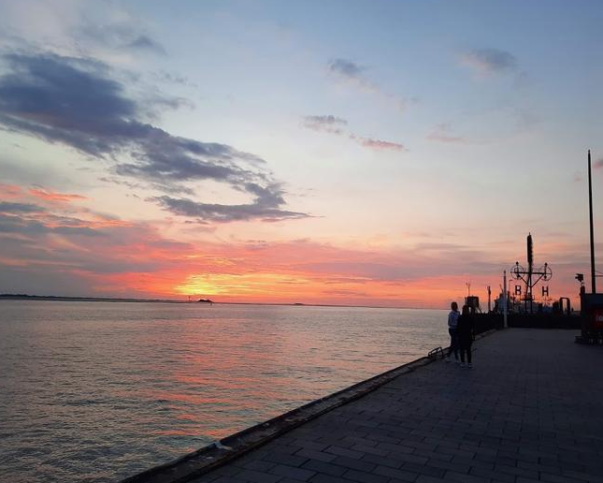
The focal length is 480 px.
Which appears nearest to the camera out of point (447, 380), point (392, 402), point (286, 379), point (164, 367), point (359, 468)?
point (359, 468)

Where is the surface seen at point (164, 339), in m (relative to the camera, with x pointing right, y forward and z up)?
(-12.80, 44.64, -9.13)

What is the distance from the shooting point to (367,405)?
8.90m

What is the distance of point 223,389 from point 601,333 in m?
17.5

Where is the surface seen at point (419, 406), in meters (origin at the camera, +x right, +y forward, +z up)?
(2.18, 8.93, -3.07)

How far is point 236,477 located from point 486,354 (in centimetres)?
1546

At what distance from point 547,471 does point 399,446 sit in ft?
5.78

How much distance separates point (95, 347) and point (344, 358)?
61.5ft

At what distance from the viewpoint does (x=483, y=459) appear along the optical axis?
610cm

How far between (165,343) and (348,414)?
3473 cm

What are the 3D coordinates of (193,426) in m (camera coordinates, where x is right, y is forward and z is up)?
(-2.90, 12.80, -4.94)

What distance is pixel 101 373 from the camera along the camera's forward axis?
22618 millimetres

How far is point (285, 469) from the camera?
5.41 meters

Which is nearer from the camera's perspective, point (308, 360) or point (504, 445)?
point (504, 445)

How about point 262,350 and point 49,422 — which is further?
point 262,350

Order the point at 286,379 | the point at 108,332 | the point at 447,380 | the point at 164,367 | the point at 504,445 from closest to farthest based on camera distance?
1. the point at 504,445
2. the point at 447,380
3. the point at 286,379
4. the point at 164,367
5. the point at 108,332

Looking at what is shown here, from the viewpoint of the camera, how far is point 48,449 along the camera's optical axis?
36.0 ft

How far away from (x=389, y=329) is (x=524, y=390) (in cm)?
6484

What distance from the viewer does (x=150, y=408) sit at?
14983 millimetres

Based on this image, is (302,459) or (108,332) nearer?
(302,459)

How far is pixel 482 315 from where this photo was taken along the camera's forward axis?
5027 centimetres

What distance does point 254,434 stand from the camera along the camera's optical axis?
263 inches

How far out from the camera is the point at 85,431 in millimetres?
12453
